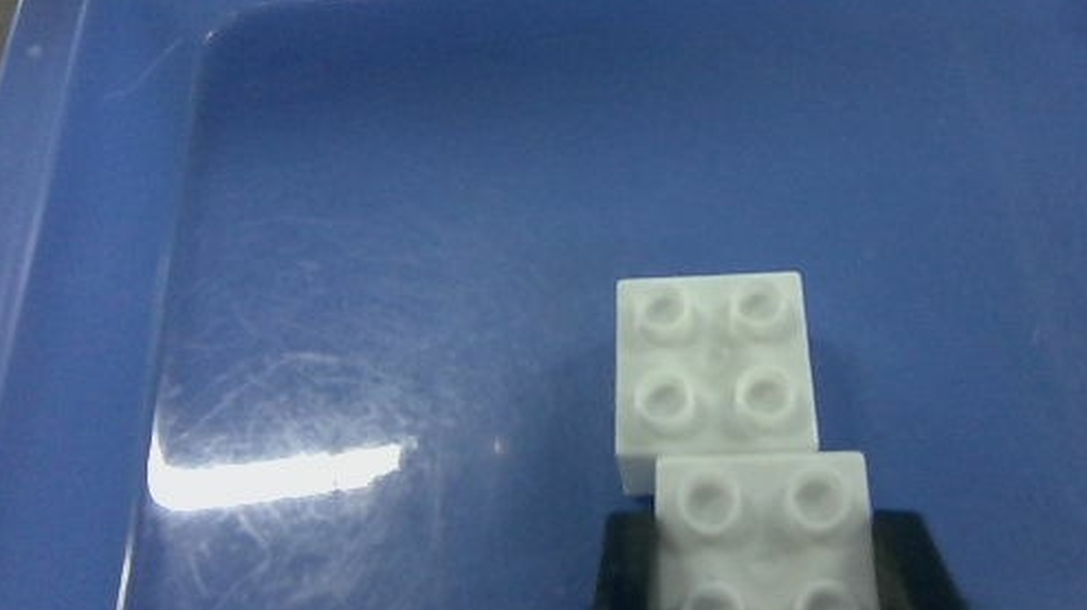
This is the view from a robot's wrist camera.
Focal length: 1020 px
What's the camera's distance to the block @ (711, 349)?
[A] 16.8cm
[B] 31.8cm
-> A
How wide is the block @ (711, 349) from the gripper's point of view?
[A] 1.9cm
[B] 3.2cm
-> B
